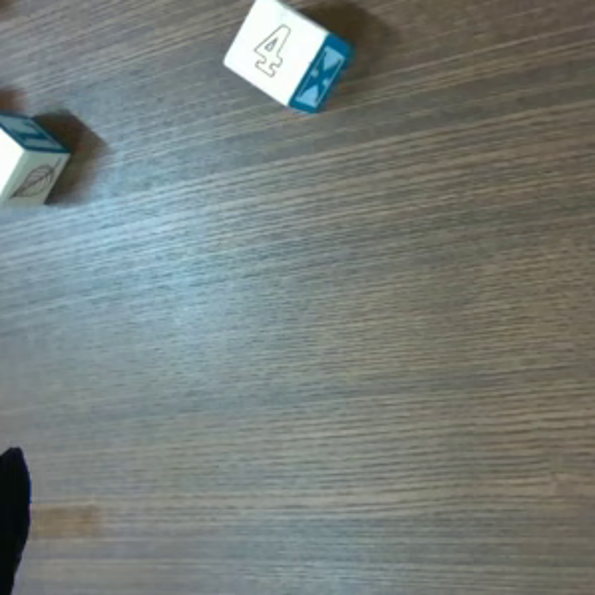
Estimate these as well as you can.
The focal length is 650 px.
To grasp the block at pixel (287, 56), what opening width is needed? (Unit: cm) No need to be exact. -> Approx. 4 centimetres.
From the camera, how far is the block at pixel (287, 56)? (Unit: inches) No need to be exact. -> Approx. 9 inches.
